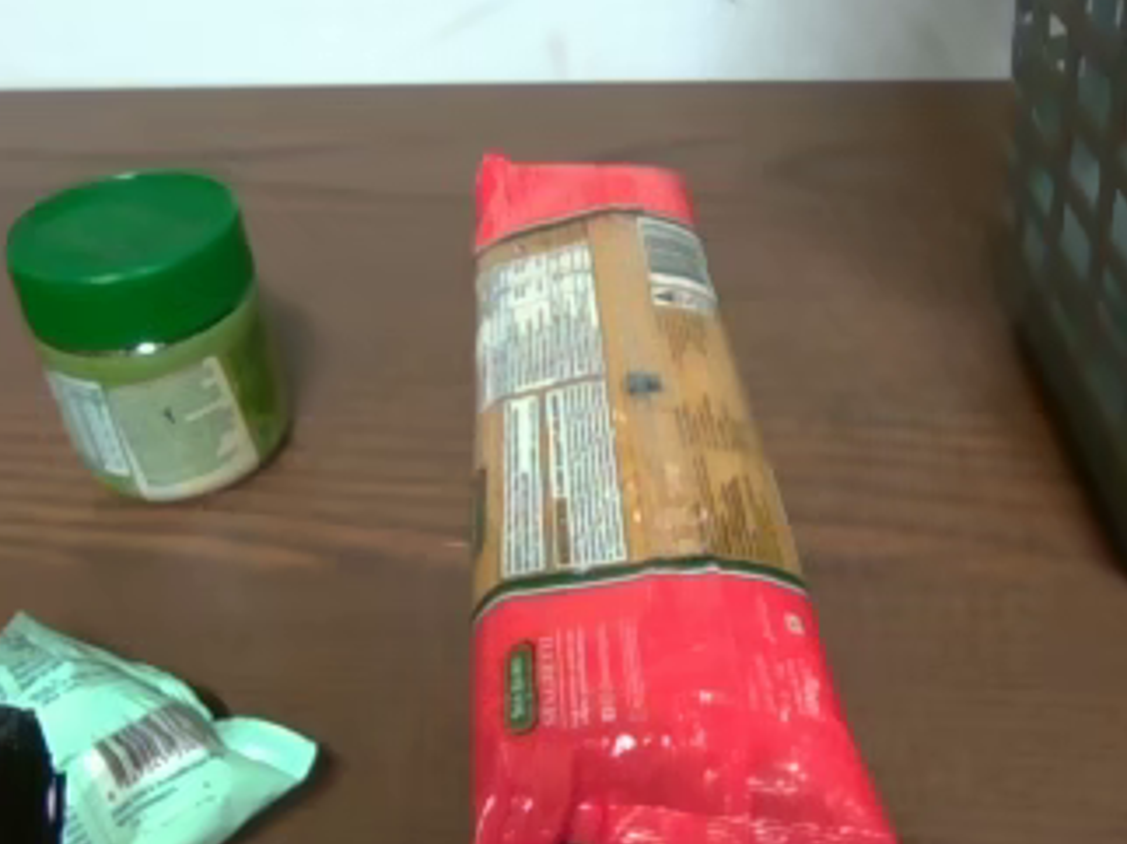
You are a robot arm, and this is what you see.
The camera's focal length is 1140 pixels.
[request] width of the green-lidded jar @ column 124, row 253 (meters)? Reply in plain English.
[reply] The real width of the green-lidded jar @ column 124, row 253 is roughly 0.061m.
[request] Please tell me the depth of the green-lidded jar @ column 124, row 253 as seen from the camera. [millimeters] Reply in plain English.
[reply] The z-distance from the camera to the green-lidded jar @ column 124, row 253 is 316mm.
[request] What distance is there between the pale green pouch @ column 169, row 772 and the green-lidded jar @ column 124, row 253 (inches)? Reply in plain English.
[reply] distance from the pale green pouch @ column 169, row 772 to the green-lidded jar @ column 124, row 253 is roughly 5.8in
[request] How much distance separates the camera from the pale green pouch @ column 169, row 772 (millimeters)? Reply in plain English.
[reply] The distance from the camera to the pale green pouch @ column 169, row 772 is 240mm.
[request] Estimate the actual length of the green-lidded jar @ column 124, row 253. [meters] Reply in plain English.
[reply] At full length, the green-lidded jar @ column 124, row 253 measures close to 0.099m.
